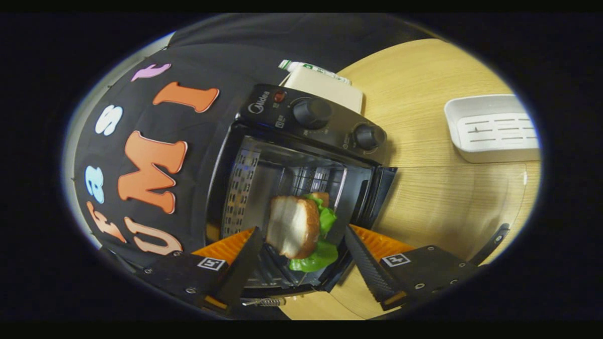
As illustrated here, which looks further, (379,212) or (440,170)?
(379,212)

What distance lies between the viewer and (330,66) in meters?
0.653

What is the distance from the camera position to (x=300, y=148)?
0.554 feet

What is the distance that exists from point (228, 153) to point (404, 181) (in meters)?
0.199

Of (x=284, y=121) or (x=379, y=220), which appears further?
(x=379, y=220)

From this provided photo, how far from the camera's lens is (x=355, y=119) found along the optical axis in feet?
0.595

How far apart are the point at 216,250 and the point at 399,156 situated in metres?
0.235

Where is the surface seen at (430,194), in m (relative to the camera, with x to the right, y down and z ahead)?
(0.141, 0.030, 0.137)

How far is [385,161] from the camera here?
0.213 metres

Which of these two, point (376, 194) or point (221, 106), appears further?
point (221, 106)

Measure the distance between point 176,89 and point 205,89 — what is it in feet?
0.432

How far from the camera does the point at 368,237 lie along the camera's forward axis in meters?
0.118

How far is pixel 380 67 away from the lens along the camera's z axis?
26.4 cm

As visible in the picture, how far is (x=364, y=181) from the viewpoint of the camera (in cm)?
19.8

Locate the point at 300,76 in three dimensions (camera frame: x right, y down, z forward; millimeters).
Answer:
(-2, -186, 242)

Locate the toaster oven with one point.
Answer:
(297,187)

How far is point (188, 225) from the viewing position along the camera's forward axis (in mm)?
479

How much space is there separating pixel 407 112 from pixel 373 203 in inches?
6.25

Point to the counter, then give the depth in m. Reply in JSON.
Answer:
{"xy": [428, 197], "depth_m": 0.139}
